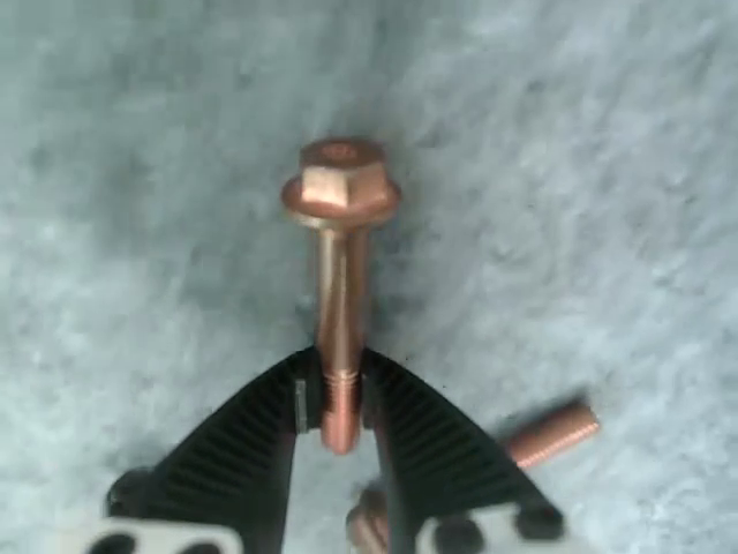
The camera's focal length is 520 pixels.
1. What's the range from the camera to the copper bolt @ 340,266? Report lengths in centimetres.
9.5 cm
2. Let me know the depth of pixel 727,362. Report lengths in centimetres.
13.4 cm
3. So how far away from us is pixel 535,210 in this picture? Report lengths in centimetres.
10.7 cm
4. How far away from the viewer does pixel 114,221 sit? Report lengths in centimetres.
10.4 cm
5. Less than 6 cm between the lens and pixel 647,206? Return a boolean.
false
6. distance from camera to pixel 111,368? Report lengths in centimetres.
12.4 cm
